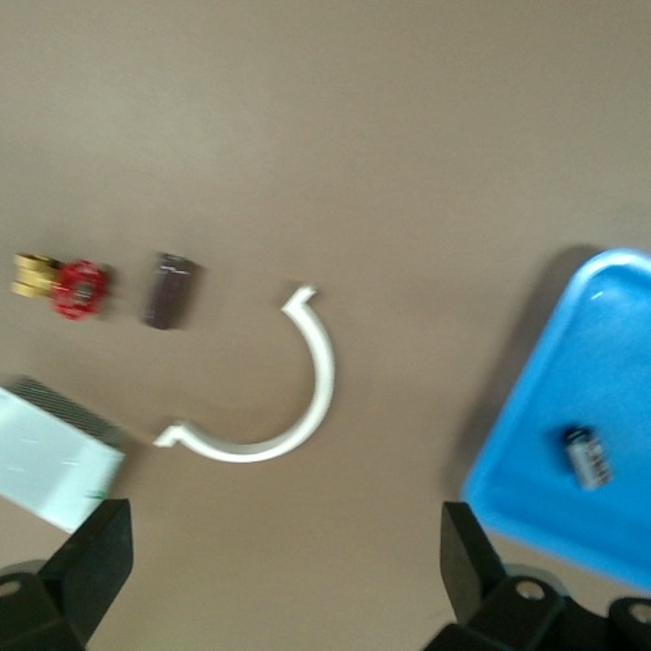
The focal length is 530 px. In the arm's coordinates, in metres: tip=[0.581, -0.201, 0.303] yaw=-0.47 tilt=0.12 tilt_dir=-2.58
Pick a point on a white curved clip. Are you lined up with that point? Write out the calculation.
White curved clip: pixel (320, 393)
Going straight down, the gripper lands at: (327, 338)
Error right in the picture ~ -0.006 m
Error up in the picture ~ -0.045 m
Picture right, in the arm's axes = (cos(yaw), sin(yaw)) = (cos(-0.47), sin(-0.47)) = (0.892, -0.453)
Picture up, in the arm's axes = (-sin(yaw), cos(yaw)) = (0.453, 0.892)
Move = error right * picture right + error up * picture up = -0.006 * (0.892, -0.453) + (-0.045) * (0.453, 0.892) = (-0.026, -0.037) m
New position = tip + move = (0.581, -0.201) + (-0.026, -0.037) = (0.555, -0.238) m
Distance to move = sqrt((-0.026)**2 + (-0.037)**2) = 0.045 m
Lined up (within 0.02 m)? 0.045 >= 0.02, so no
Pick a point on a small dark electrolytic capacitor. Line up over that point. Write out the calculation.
Small dark electrolytic capacitor: pixel (586, 456)
Going straight down, the gripper lands at: (327, 338)
Error right in the picture ~ 0.222 m
Error up in the picture ~ -0.102 m
Picture right, in the arm's axes = (cos(yaw), sin(yaw)) = (cos(-0.47), sin(-0.47)) = (0.892, -0.453)
Picture up, in the arm's axes = (-sin(yaw), cos(yaw)) = (0.453, 0.892)
Move = error right * picture right + error up * picture up = 0.222 * (0.892, -0.453) + (-0.102) * (0.453, 0.892) = (0.152, -0.192) m
New position = tip + move = (0.581, -0.201) + (0.152, -0.192) = (0.733, -0.393) m
Distance to move = sqrt(0.152**2 + (-0.192)**2) = 0.245 m
Lined up before moving (within 0.02 m)? 0.245 >= 0.02, so no
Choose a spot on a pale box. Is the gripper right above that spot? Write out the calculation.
Pale box: pixel (37, 455)
Going straight down, the gripper lands at: (327, 338)
Error right in the picture ~ -0.263 m
Error up in the picture ~ -0.101 m
Picture right, in the arm's axes = (cos(yaw), sin(yaw)) = (cos(-0.47), sin(-0.47)) = (0.892, -0.453)
Picture up, in the arm's axes = (-sin(yaw), cos(yaw)) = (0.453, 0.892)
Move = error right * picture right + error up * picture up = -0.263 * (0.892, -0.453) + (-0.101) * (0.453, 0.892) = (-0.280, 0.029) m
New position = tip + move = (0.581, -0.201) + (-0.280, 0.029) = (0.301, -0.172) m
Distance to move = sqrt((-0.280)**2 + 0.029**2) = 0.281 m
Lined up (within 0.02 m)? 0.281 >= 0.02, so no
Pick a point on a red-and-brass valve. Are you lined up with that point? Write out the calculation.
Red-and-brass valve: pixel (63, 285)
Going straight down, the gripper lands at: (327, 338)
Error right in the picture ~ -0.214 m
Error up in the picture ~ 0.053 m
Picture right, in the arm's axes = (cos(yaw), sin(yaw)) = (cos(-0.47), sin(-0.47)) = (0.892, -0.453)
Picture up, in the arm's axes = (-sin(yaw), cos(yaw)) = (0.453, 0.892)
Move = error right * picture right + error up * picture up = -0.214 * (0.892, -0.453) + 0.053 * (0.453, 0.892) = (-0.167, 0.144) m
New position = tip + move = (0.581, -0.201) + (-0.167, 0.144) = (0.414, -0.057) m
Distance to move = sqrt((-0.167)**2 + 0.144**2) = 0.221 m
Lined up (within 0.02 m)? 0.221 >= 0.02, so no
